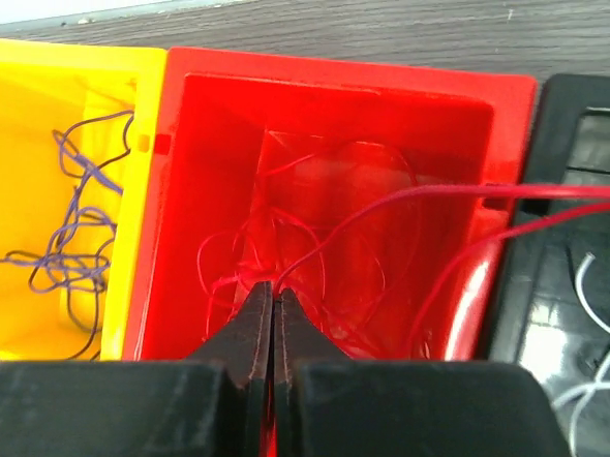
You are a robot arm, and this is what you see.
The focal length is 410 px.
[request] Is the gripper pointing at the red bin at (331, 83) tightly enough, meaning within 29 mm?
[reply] No
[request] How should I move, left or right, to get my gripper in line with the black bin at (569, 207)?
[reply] right
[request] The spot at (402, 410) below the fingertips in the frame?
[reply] Yes
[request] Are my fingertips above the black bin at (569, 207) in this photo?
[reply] No
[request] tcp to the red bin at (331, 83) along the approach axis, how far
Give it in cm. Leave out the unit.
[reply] 3.8
